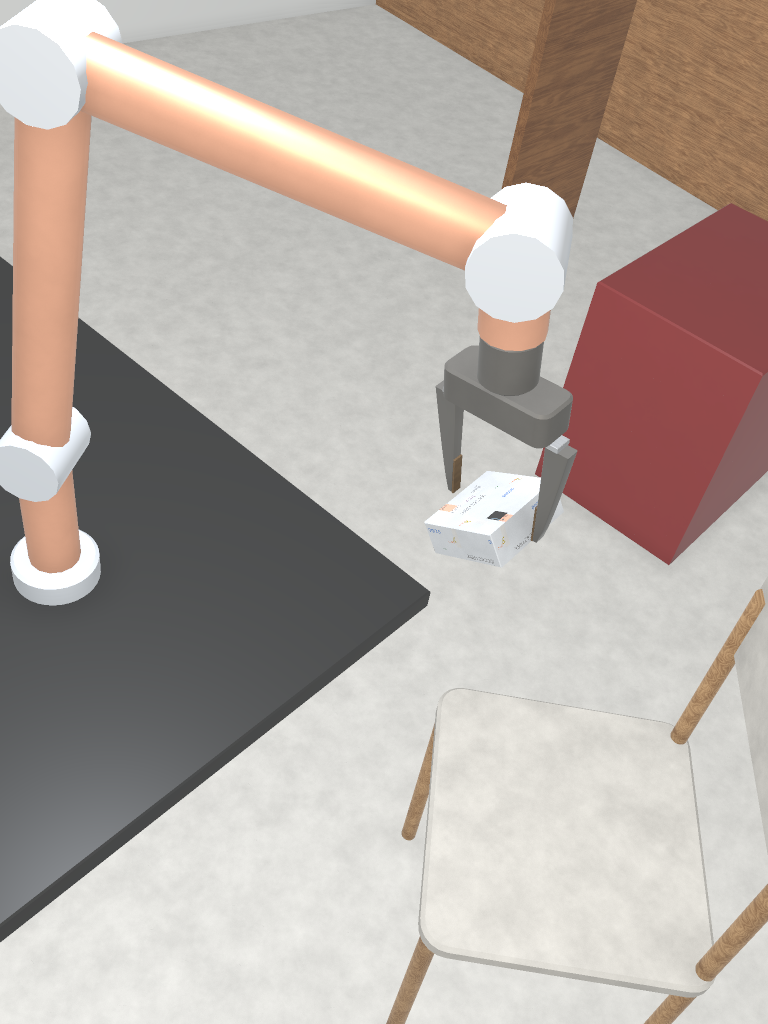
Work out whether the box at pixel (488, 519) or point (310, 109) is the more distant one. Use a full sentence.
In this photo, of the box at pixel (488, 519) and point (310, 109), the more distant one is point (310, 109).
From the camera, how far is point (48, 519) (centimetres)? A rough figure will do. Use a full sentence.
The distance from the camera to point (48, 519) comes out to 108 cm.
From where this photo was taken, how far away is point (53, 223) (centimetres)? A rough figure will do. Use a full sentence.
In camera coordinates, point (53, 223) has a depth of 83 cm.
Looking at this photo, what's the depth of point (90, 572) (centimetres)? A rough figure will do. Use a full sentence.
The distance from the camera to point (90, 572) comes out to 115 cm.
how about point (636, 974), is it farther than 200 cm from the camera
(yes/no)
No.
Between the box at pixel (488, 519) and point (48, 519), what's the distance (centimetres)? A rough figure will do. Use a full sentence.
Going straight from the box at pixel (488, 519) to point (48, 519) covers 46 cm.
